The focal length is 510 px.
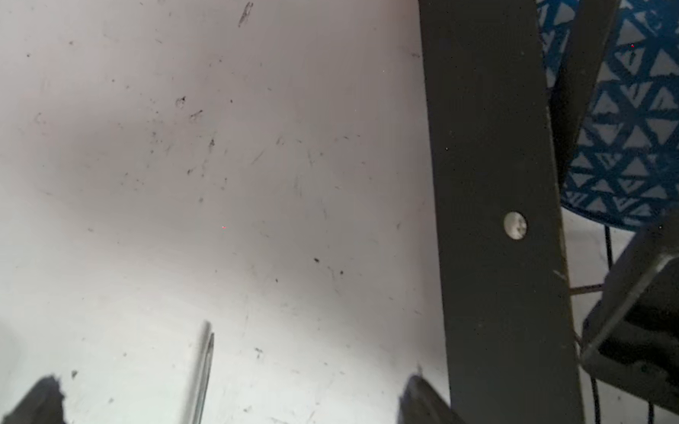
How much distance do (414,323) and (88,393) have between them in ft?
0.446

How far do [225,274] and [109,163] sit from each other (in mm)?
58

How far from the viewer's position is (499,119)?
191 millimetres

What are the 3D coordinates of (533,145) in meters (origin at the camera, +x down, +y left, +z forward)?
(-0.022, -0.060, 0.181)

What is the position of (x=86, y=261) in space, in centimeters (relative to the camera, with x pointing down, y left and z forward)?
(1.6, 8.5, 16.4)

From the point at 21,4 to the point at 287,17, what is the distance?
0.105 metres

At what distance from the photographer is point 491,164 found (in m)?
0.196

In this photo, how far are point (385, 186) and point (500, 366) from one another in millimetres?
75

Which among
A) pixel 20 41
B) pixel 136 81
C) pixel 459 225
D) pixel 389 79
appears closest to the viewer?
pixel 20 41

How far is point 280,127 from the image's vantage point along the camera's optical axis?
8.12 inches

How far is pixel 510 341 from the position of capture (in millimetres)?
196

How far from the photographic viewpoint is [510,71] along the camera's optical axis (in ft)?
0.609

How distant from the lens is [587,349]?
0.173 metres

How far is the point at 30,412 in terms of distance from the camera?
81 mm

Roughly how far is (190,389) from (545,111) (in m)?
0.146

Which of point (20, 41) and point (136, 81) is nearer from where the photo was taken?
point (20, 41)

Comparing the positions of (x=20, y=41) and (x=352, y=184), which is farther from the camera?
(x=352, y=184)

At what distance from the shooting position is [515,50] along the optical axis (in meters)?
0.183

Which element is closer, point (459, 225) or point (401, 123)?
point (459, 225)

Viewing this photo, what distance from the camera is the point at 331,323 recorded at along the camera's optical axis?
22.0cm

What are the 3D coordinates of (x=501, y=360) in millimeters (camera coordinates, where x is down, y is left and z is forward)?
(43, -50, 199)

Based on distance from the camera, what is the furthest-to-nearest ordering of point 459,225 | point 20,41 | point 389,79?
1. point 389,79
2. point 459,225
3. point 20,41

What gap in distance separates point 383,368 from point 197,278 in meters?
0.089
